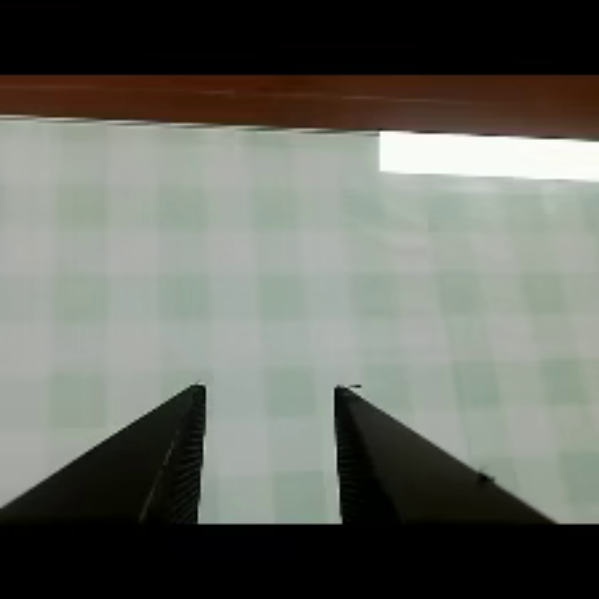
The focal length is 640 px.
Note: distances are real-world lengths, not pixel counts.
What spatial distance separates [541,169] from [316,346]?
28.7cm

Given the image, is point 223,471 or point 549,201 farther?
point 549,201

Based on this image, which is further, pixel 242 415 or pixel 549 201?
pixel 549 201

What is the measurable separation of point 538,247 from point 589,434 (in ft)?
0.547

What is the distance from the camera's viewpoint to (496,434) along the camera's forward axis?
505mm

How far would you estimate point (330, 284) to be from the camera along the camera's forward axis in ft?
1.716

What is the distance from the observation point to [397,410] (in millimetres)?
497

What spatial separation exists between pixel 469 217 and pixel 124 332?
314 mm

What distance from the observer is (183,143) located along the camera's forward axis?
0.545 metres

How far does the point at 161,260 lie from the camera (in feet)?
1.657

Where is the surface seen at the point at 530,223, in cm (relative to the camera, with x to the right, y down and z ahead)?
(22.7, -7.8, 58.0)

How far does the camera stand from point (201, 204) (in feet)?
1.732

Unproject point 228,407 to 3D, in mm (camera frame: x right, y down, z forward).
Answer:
(-37, 72, 474)

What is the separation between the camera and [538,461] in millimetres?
503

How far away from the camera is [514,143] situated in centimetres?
60.8

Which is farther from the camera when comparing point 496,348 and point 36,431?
point 496,348

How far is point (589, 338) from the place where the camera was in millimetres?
550

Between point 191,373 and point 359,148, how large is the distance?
25.4 centimetres

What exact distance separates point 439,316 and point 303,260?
12.2 centimetres

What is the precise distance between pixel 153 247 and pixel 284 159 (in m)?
0.140

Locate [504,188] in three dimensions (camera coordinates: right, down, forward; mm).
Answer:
(206, -111, 587)
